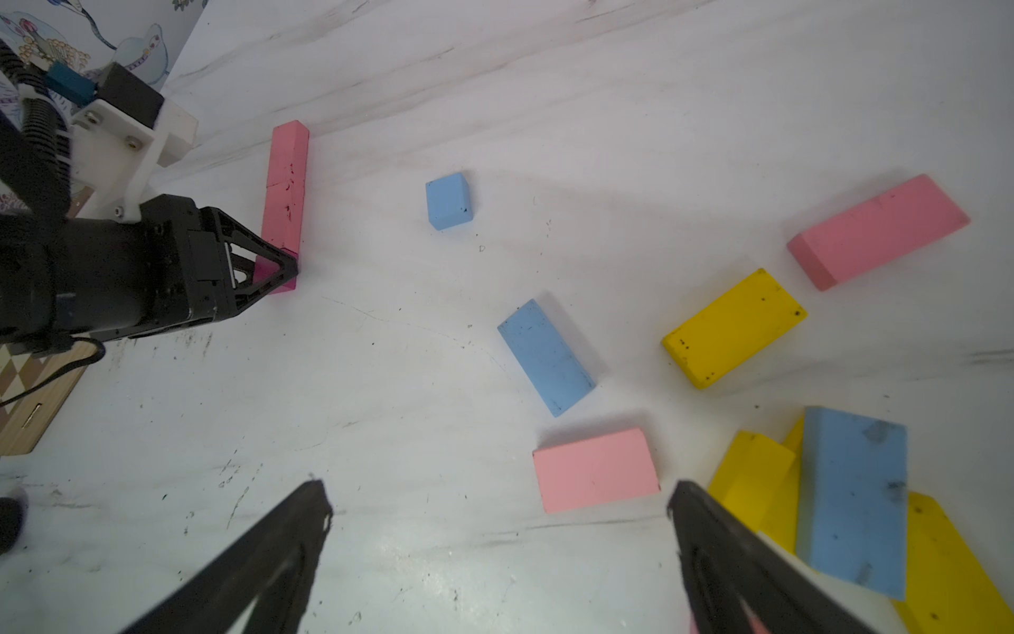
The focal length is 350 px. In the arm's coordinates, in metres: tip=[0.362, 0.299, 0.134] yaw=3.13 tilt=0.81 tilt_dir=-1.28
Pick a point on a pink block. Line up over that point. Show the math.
Pink block: pixel (595, 469)
Where the gripper would land: (554, 465)
Error right in the image: about 0.021 m
Error up in the image: about -0.002 m
Image right, in the arm's axes = (cos(yaw), sin(yaw)) = (cos(3.13), sin(3.13)) = (-1.000, 0.012)
Image up, in the arm's axes = (-sin(yaw), cos(yaw)) = (-0.012, -1.000)
Move = error right * image right + error up * image up = 0.021 * (-1.000, 0.012) + (-0.002) * (-0.012, -1.000) = (-0.021, 0.002) m
Goal = tip + move = (0.362, 0.299) + (-0.021, 0.002) = (0.341, 0.301) m
Length of the move = sqrt((-0.021)^2 + 0.002^2) = 0.021 m
Lined up before moving (within 0.02 m)? 0.021 >= 0.02, so no
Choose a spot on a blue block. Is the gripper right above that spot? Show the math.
Blue block: pixel (853, 494)
Where the gripper would land: (554, 465)
Error right in the image: about 0.121 m
Error up in the image: about -0.005 m
Image right, in the arm's axes = (cos(yaw), sin(yaw)) = (cos(3.13), sin(3.13)) = (-1.000, 0.012)
Image up, in the arm's axes = (-sin(yaw), cos(yaw)) = (-0.012, -1.000)
Move = error right * image right + error up * image up = 0.121 * (-1.000, 0.012) + (-0.005) * (-0.012, -1.000) = (-0.121, 0.006) m
Goal = tip + move = (0.362, 0.299) + (-0.121, 0.006) = (0.241, 0.305) m
Length of the move = sqrt((-0.121)^2 + 0.006^2) = 0.121 m
Lined up (within 0.02 m)? 0.121 >= 0.02, so no
